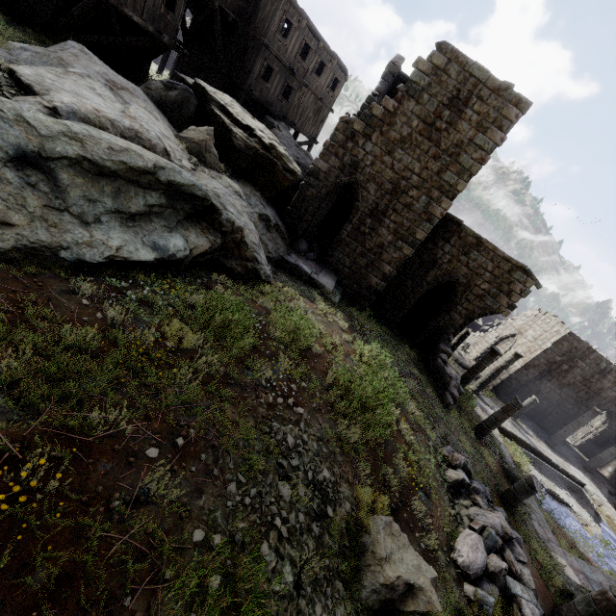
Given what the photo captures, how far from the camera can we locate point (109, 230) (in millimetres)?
6152

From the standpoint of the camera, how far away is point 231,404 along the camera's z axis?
194 inches

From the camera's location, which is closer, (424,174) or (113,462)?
(113,462)

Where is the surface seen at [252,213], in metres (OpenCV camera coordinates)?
(-2.10, -3.60, 11.70)

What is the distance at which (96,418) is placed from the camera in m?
3.37

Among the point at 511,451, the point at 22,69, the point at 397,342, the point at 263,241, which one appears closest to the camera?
the point at 22,69

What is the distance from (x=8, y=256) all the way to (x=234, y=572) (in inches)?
215

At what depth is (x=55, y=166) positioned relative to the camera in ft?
17.8

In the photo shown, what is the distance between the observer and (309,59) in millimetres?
22766

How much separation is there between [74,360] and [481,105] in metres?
15.2

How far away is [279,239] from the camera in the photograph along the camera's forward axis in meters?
13.5

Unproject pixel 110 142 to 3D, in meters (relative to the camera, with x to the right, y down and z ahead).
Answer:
(-3.98, -3.32, 6.20)

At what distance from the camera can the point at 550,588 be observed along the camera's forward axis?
9172 millimetres

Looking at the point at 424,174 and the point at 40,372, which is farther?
the point at 424,174

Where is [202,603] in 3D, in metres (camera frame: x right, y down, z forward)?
(-1.02, 2.85, 2.97)

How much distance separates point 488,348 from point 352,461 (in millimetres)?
26533

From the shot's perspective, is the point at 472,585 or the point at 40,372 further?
the point at 472,585

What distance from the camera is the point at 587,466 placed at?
72.7 ft

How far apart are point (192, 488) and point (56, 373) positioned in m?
2.04

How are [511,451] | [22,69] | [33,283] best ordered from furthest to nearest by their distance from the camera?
[511,451], [22,69], [33,283]

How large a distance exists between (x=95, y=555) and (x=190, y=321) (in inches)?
152

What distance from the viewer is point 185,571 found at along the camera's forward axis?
2885 mm

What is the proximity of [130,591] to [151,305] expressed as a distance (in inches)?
165
